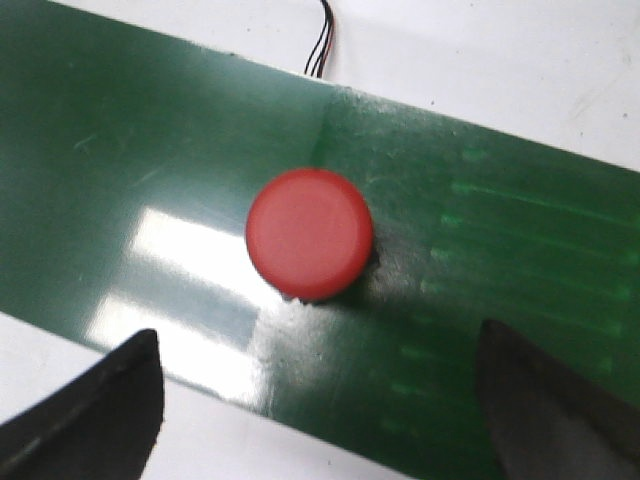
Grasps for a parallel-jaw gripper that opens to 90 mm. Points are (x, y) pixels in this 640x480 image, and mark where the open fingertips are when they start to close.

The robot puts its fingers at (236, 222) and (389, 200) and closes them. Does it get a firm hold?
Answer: Yes

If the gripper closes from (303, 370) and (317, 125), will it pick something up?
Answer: Yes

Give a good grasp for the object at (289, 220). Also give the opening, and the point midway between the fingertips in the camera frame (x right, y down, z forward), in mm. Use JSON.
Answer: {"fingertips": [[247, 297], [384, 189]], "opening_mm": 62, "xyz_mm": [0, 5, 174]}

